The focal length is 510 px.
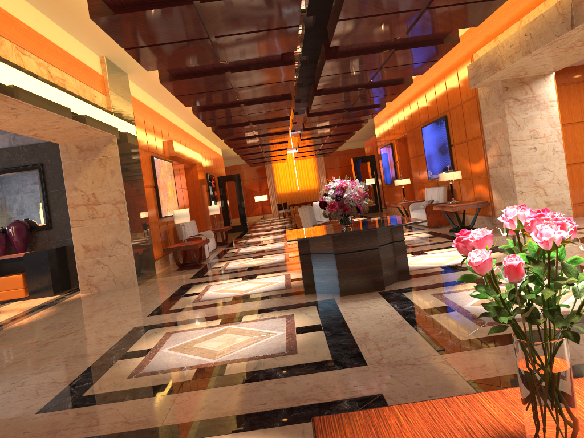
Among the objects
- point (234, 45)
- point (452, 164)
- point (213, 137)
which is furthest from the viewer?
point (213, 137)

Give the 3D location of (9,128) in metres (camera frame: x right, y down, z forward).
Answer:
(-4.00, -1.00, 7.15)

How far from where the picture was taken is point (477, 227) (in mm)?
10787

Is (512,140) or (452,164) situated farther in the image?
(452,164)

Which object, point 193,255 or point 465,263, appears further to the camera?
point 193,255

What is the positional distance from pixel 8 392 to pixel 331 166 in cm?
3011

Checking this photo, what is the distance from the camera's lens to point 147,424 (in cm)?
301

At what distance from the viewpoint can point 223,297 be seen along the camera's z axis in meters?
6.81

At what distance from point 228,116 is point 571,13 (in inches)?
298

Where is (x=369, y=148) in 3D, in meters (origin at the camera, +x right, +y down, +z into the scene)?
(3.95, -2.56, 25.81)

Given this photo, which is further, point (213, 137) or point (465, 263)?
point (213, 137)

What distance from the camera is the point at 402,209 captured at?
1775 cm

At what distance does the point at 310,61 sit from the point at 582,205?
639 cm

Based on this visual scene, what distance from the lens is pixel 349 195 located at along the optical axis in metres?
6.29

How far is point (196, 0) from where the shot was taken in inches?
201

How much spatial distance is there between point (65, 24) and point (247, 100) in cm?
417

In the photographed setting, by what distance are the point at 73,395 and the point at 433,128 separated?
35.6 feet

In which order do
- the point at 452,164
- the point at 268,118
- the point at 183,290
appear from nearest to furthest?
the point at 183,290
the point at 452,164
the point at 268,118

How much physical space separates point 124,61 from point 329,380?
803cm

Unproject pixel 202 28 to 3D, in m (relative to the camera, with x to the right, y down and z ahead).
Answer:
(-1.03, -1.96, 5.81)

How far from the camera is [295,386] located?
3272 millimetres

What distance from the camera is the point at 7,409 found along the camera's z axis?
3618 mm

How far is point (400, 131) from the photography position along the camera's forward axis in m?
16.3
